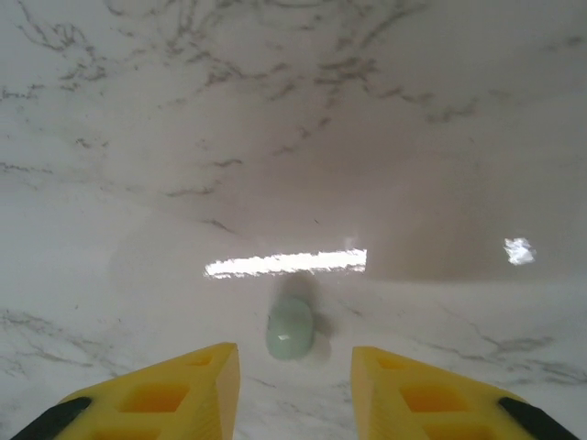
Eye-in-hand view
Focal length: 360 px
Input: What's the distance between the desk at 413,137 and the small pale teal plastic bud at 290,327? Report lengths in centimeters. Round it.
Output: 7 cm.
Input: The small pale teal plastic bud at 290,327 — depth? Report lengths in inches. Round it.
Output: 4 in.
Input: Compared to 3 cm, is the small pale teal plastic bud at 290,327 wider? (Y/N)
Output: N.
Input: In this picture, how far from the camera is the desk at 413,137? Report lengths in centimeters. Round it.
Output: 9 cm.
